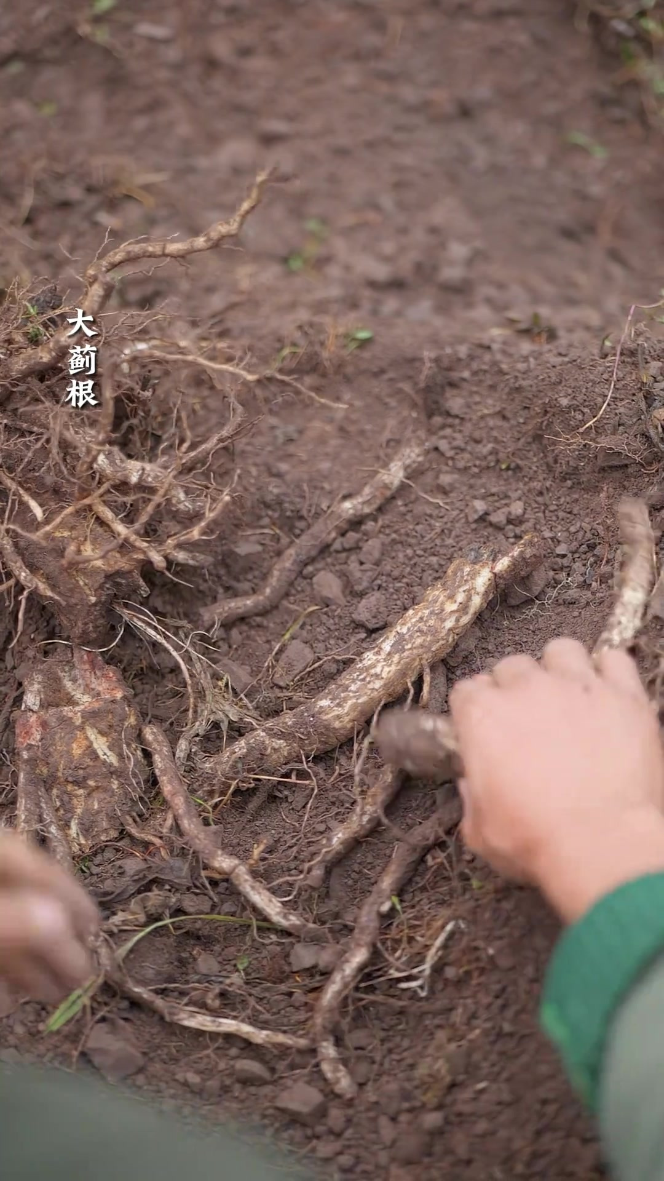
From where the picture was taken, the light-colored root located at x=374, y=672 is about 0.679 meters away.
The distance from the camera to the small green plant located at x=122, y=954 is 0.630 meters.
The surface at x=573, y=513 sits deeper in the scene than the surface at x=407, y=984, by 0.110 meters.
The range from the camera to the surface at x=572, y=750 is 0.539 meters.
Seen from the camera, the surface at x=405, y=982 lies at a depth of 0.616 meters.
